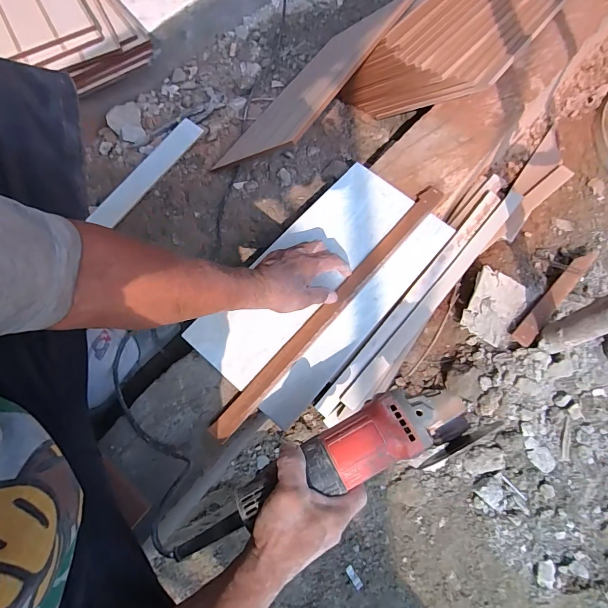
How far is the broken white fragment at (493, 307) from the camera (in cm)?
60.9
